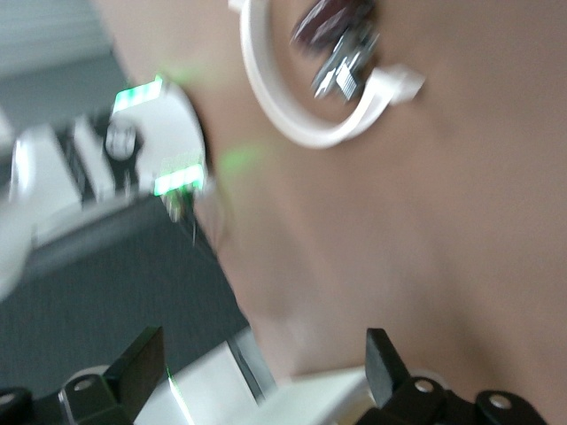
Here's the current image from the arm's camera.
Query: distance camera pixel (26, 248)
No need to be exact. Tell me briefly.
Result: Pixel (26, 248) is at a depth of 47cm.
Query: what depth is pixel (400, 393) at
No need to be exact. Tell me briefly.
Result: Looking through the camera, pixel (400, 393) is about 10cm away.
Query: I'm trying to figure out if pixel (465, 144) or pixel (412, 341) is closer to the camera. Which? Use a full sentence.
Result: Comparing pixel (465, 144) and pixel (412, 341), the smaller distance from the camera belongs to pixel (465, 144).
Query: Which of these is closer to the viewer: pixel (293, 201) or pixel (392, 241)? Use a full sentence.
Result: When pixel (293, 201) and pixel (392, 241) are compared by distance to the camera, the closer is pixel (392, 241).
Query: Give me the depth of pixel (25, 212). No need to be exact. Use a full sentence.
Result: From where the picture was taken, pixel (25, 212) is about 43cm away.
